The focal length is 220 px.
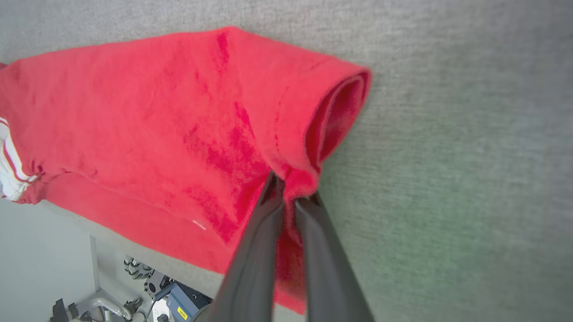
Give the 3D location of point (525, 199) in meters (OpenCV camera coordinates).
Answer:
(0.088, 0.015, 0.077)

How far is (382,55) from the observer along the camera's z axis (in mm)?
87

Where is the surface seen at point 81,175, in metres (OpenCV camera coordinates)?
(-0.194, 0.016, 0.202)

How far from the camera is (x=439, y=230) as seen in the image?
0.090m

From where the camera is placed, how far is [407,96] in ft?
0.282

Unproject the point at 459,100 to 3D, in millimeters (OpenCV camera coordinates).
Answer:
(64, -22, 80)

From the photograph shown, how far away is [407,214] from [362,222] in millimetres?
19

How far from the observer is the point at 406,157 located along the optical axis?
0.295 feet

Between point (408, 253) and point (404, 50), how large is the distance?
86 mm

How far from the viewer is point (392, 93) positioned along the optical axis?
8.8 centimetres

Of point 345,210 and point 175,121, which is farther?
point 175,121

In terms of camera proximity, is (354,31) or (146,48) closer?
(354,31)

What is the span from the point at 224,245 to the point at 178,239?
0.155 feet

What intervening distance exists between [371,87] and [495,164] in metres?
0.054

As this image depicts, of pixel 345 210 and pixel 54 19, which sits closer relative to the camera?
pixel 345 210

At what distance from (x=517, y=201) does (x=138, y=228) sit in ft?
0.767

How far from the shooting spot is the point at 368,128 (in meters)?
0.093

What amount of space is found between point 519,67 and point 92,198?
29.9 cm

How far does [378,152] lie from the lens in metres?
0.094

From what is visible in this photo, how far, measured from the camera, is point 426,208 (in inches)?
3.57

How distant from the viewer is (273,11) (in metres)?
0.100

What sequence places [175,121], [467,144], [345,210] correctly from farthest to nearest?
[175,121], [345,210], [467,144]

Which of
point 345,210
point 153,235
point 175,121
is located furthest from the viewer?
point 153,235
